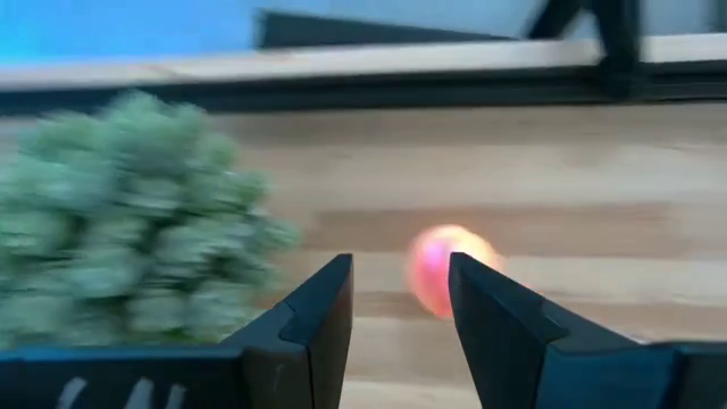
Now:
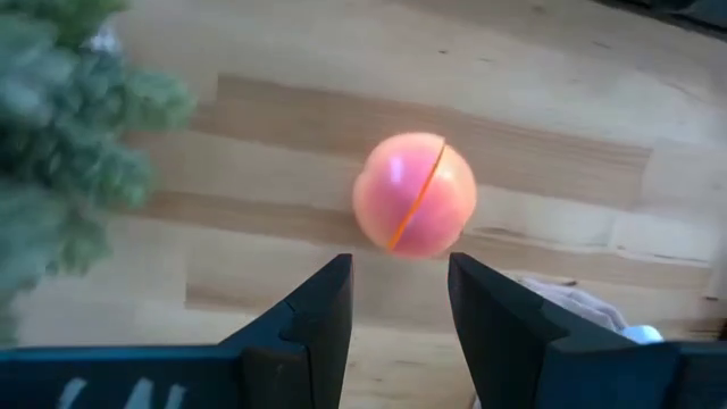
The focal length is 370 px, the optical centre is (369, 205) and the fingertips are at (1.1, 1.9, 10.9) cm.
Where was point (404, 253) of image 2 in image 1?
[447, 314]
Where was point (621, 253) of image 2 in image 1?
[679, 300]
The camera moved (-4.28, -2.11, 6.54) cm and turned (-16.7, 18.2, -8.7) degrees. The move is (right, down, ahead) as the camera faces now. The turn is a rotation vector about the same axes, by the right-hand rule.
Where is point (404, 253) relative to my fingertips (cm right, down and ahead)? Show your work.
In image 1: (447, 314)
Lens distortion: small
With the camera's turn undone = (447, 314) rotated by (16.7, -18.2, 8.7) degrees = (319, 203)
Disparity in x = 319 − 404 = -85 px
Pixels from centre = 319 − 369 = -50 px
Depth = (focal length × move right − pixels from centre × move ahead) / disparity = (370 × (-4.28) − (-50) × 6.54) / (-85) = (-1583.6 − (-327)) / (-85) = -1256.6 / (-85) = 14.8 cm
Right of the camera = (x − centre x) × depth / focal length = (404 − 369) × 14.8 / 370 = 1.4 cm
Down from the camera = (y − centre y) × depth / focal length = (253 − 205) × 14.8 / 370 = 1.9 cm
Offset = (right, down, depth) − fingertips = (1.4, 1.9, 14.8) − (1.1, 1.9, 10.9) = (0.3, 0.0, 3.9) cm
Is that point where the fingertips would close? no
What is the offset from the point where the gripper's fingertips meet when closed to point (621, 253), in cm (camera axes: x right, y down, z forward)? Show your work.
In image 1: (679, 300)
Lens distortion: small
With the camera's turn undone = (679, 300) rotated by (16.7, -18.2, 8.7) degrees = (503, 212)
Disparity in x = 503 − 621 = -118 px
Pixels from centre = 503 − 369 = 134 px
Depth = (focal length × move right − pixels from centre × move ahead) / disparity = (370 × (-4.28) − 134 × 6.54) / (-118) = (-1583.6 − 876.36) / (-118) = -2459.96 / (-118) = 20.8 cm
Right of the camera ≈ 14.4 cm
Down from the camera ≈ 2.7 cm
Offset = (right, down, depth) − fingertips = (14.4, 2.7, 20.8) − (1.1, 1.9, 10.9) = (13.3, 0.8, 9.9) cm
Is that point where the fingertips would close? no
